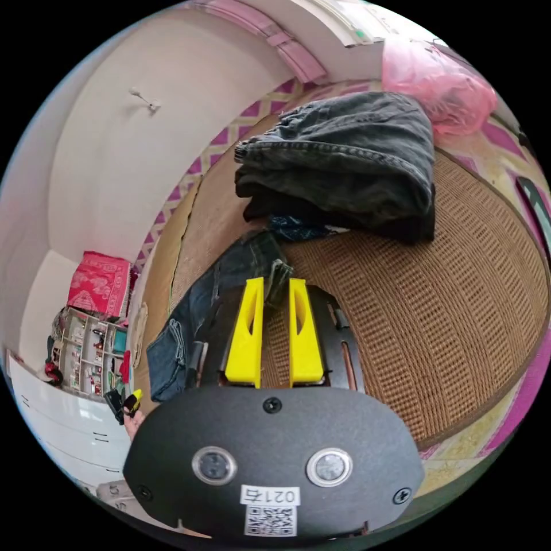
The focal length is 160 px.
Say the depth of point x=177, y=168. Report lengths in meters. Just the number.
1.613
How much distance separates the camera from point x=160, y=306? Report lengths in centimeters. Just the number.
103.3
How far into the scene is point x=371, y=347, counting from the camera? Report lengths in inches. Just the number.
11.0
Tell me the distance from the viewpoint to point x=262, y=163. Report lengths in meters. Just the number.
0.402
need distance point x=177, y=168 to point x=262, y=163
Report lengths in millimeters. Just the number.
2117
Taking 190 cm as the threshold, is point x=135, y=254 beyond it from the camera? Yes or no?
Yes.
